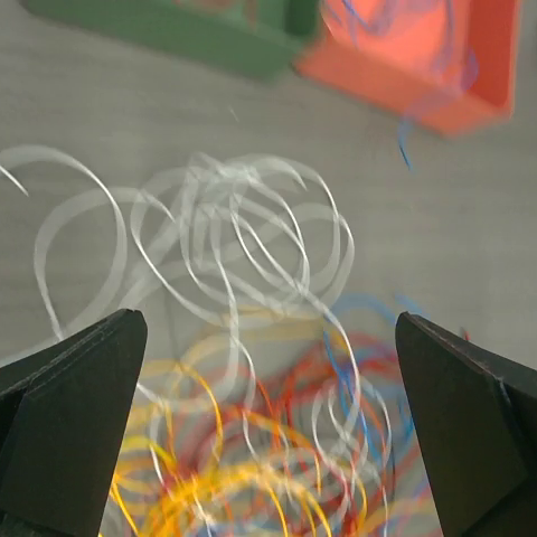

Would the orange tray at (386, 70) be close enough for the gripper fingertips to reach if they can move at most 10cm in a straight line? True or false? false
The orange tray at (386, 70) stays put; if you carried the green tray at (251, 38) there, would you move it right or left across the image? right
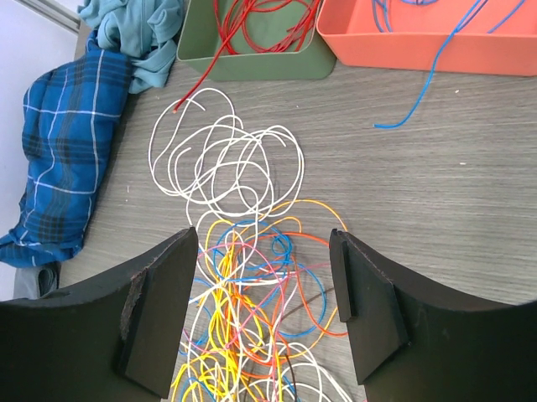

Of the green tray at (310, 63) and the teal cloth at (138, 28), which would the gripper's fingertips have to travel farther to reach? the teal cloth
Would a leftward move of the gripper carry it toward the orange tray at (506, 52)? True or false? false
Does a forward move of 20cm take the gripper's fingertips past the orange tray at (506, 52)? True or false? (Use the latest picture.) true
